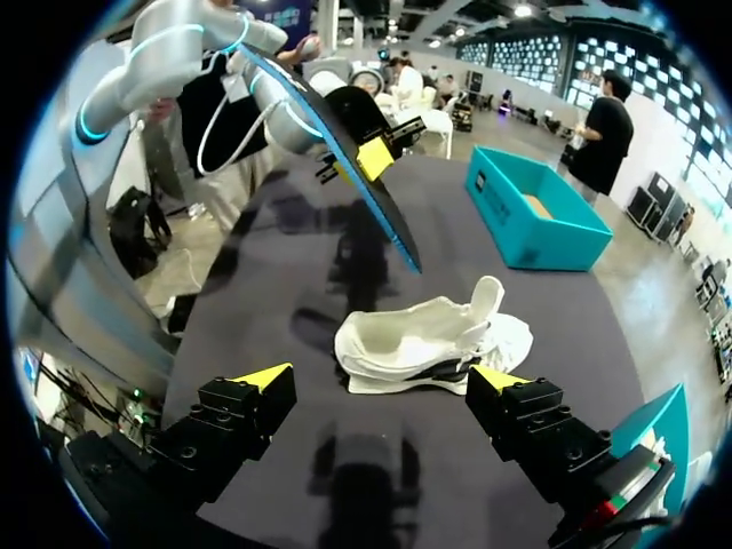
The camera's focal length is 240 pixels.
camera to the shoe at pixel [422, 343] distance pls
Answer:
30.9 cm.
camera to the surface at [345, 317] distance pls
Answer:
37.9 cm.
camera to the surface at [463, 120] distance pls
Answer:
353.0 cm.
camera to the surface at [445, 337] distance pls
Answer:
29.9 cm.
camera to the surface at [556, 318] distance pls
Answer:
39.2 cm.
